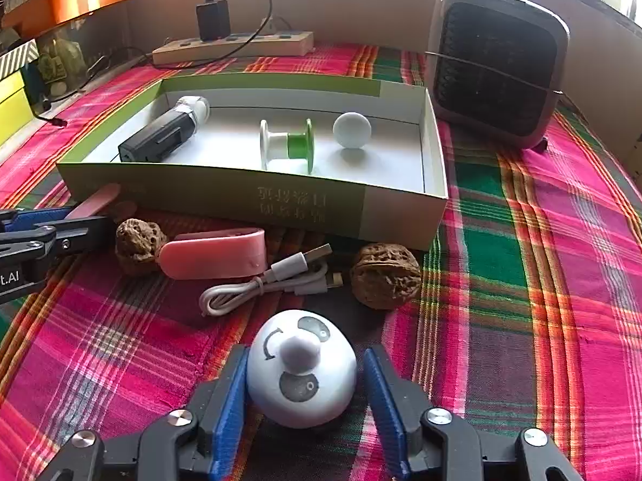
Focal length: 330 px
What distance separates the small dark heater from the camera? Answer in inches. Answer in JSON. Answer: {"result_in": 7.0}
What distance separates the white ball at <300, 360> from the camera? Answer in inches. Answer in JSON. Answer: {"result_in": 4.0}
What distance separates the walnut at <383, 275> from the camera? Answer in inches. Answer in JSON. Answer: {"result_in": 5.0}
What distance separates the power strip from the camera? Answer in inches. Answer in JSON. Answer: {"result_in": 14.9}
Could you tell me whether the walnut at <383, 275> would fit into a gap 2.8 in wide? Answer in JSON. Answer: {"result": true}
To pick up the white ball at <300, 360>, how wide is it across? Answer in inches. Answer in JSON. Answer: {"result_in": 1.4}
